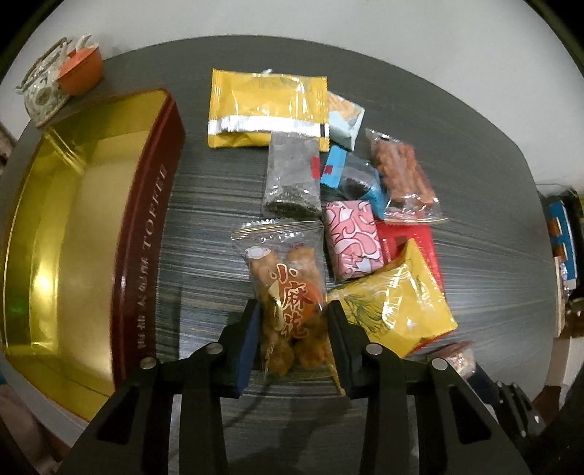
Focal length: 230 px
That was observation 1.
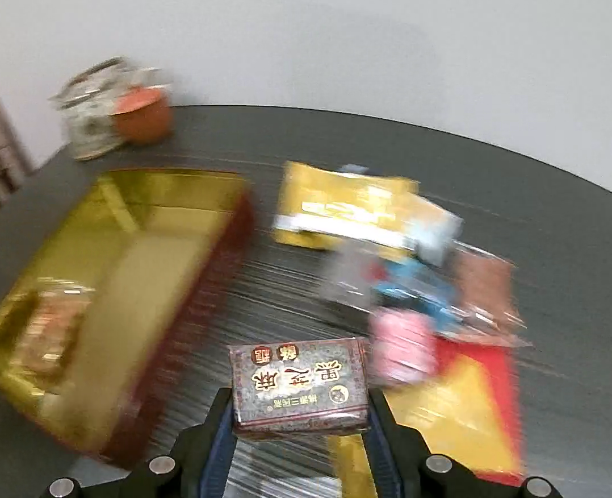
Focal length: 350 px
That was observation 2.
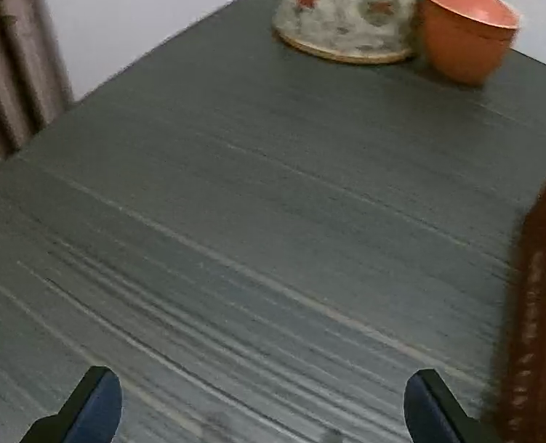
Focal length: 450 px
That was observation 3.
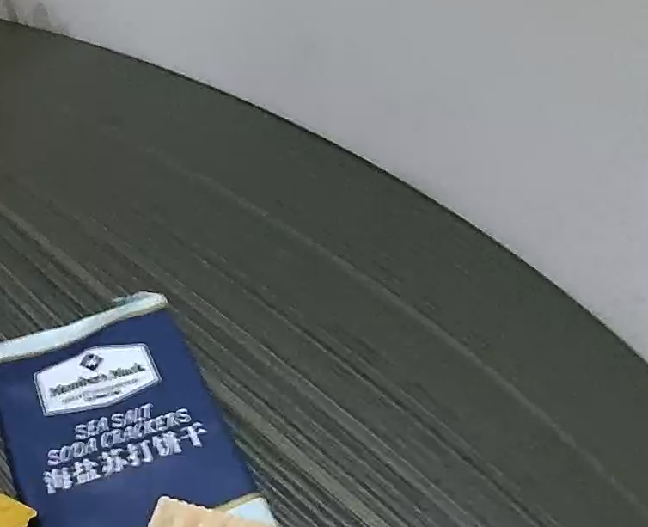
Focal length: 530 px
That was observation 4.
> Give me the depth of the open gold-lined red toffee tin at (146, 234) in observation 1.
0.117 m
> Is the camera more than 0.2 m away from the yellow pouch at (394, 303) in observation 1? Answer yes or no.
no
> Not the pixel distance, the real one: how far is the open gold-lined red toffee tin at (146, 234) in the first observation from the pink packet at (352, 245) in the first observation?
0.127 m
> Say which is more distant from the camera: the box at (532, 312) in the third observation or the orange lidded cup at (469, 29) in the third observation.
the orange lidded cup
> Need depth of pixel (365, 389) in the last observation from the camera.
0.158 m
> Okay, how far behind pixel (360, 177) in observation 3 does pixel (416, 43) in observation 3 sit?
0.095 m
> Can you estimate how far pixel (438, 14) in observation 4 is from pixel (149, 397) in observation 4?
0.200 m
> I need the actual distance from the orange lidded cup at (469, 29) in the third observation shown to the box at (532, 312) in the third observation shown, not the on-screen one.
0.220 m
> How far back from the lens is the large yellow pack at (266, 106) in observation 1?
0.151 m
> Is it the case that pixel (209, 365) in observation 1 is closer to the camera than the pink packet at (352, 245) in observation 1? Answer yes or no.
yes
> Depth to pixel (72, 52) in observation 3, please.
0.778 m
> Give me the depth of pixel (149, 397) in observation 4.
0.117 m
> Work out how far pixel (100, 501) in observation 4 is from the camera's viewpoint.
0.095 m
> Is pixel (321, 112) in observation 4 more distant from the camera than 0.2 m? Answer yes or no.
yes
